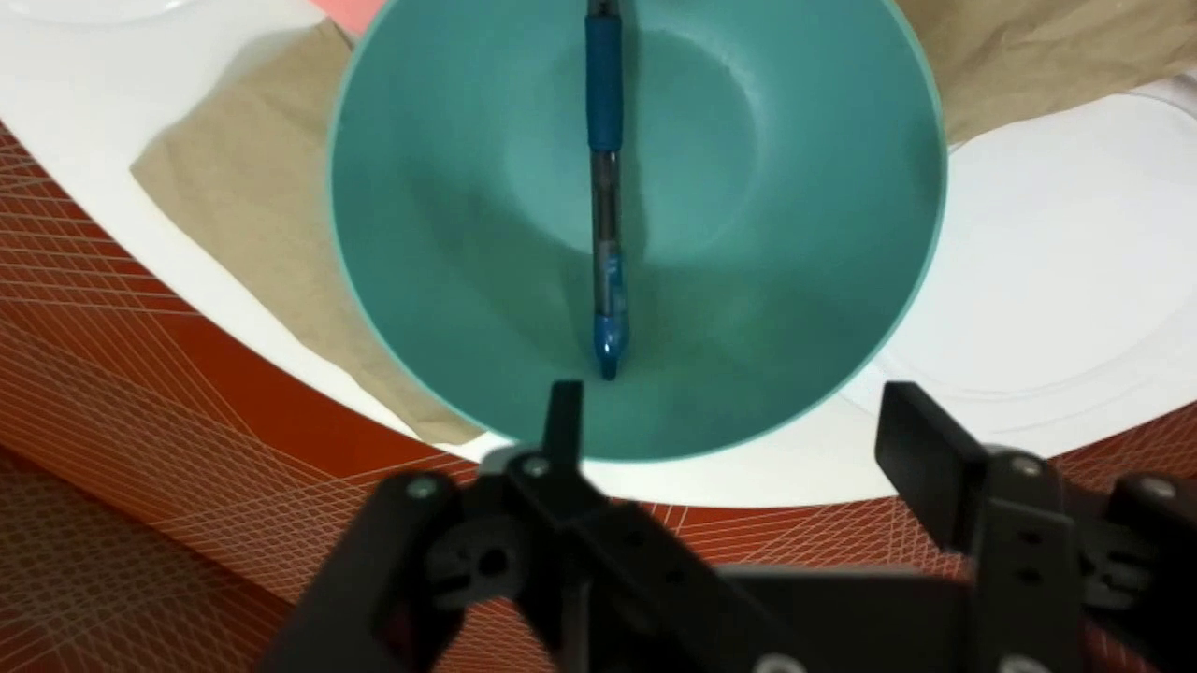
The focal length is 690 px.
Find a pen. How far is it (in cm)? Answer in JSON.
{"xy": [604, 94], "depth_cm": 21.5}
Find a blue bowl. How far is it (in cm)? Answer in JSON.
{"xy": [420, 233], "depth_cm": 22.3}
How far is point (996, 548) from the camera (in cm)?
9.1
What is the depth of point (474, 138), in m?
0.23
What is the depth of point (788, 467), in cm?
33.4
